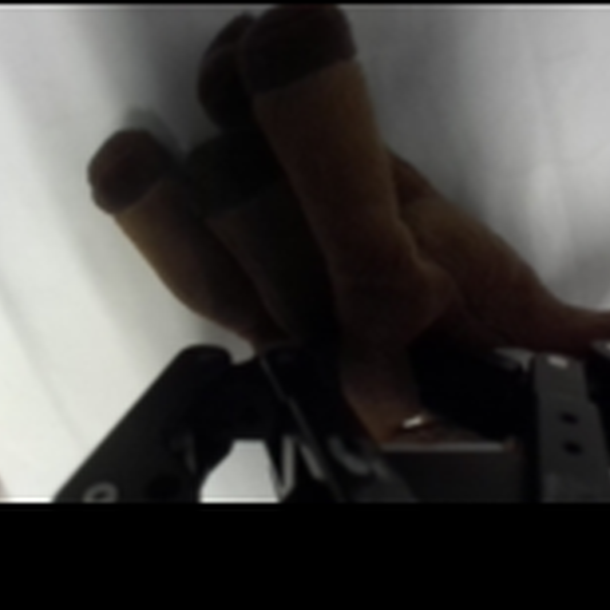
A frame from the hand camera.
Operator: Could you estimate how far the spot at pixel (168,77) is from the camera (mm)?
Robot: 151 mm
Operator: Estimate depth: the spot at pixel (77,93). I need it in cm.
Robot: 15.2 cm
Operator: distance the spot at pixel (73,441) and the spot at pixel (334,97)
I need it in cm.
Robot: 17.6 cm
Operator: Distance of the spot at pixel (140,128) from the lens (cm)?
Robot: 15.7 cm
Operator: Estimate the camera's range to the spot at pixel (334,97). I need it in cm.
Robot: 10.8 cm
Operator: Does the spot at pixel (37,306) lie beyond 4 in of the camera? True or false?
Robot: true
